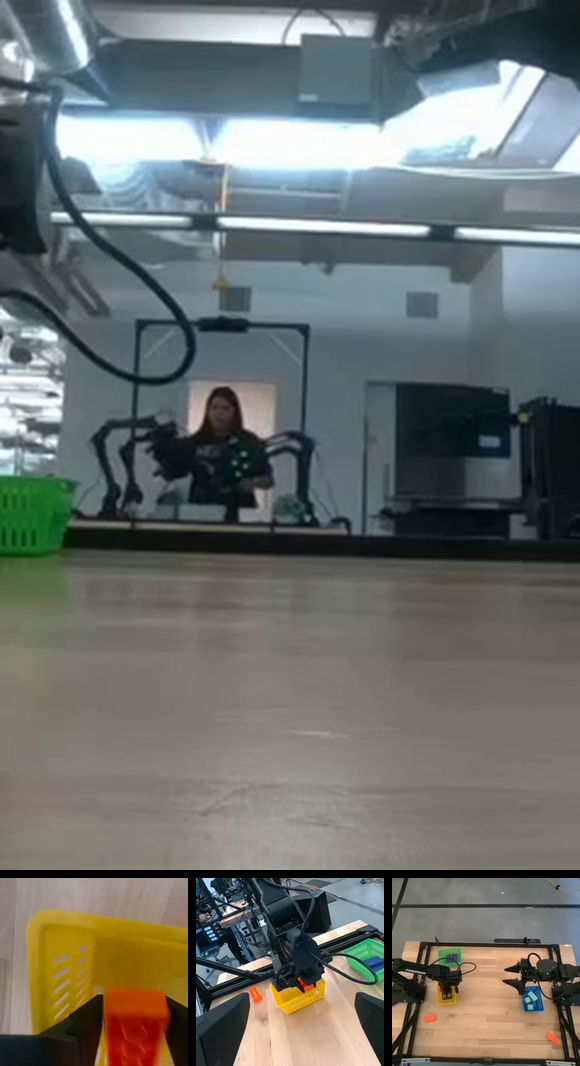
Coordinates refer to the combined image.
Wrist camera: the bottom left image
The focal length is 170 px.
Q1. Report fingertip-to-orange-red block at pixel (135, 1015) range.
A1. 2.8 cm.

